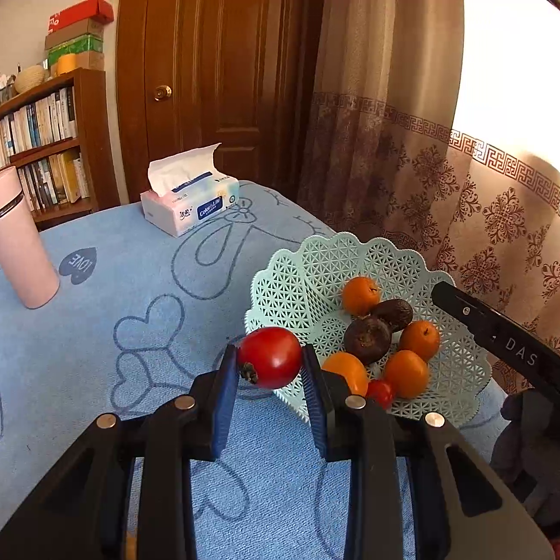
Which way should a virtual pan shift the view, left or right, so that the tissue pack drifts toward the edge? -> Right.
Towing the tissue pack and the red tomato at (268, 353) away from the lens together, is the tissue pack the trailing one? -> No.
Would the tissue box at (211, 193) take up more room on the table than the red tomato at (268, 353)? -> Yes.
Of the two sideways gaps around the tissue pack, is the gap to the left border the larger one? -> No.
